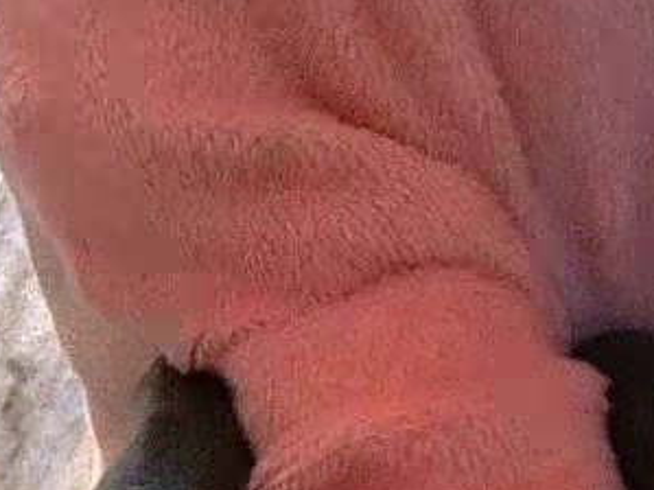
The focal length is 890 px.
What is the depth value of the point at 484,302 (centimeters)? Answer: 7.5 cm.
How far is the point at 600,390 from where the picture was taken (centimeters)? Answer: 7.6 cm.
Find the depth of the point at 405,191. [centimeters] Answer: 7.8 cm.
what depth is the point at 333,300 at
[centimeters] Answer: 7.5 cm.
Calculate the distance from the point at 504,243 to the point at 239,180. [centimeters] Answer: 2.4 cm.
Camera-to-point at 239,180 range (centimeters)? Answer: 7.9 cm.
